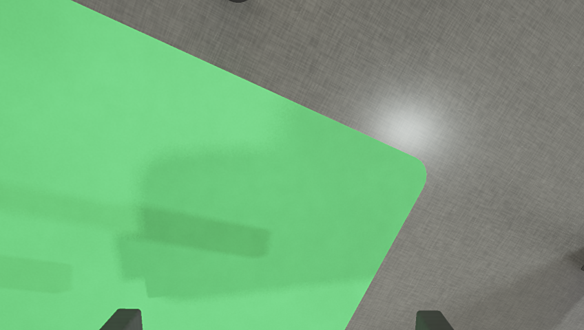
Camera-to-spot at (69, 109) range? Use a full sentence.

The estimated depth of the spot at (69, 109) from the camera is 4.6 inches.

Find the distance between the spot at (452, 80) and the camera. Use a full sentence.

From the viewpoint of this photo, the spot at (452, 80) is 32.8 inches away.

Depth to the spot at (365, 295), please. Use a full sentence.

The distance between the lens and the spot at (365, 295) is 38.8 inches.

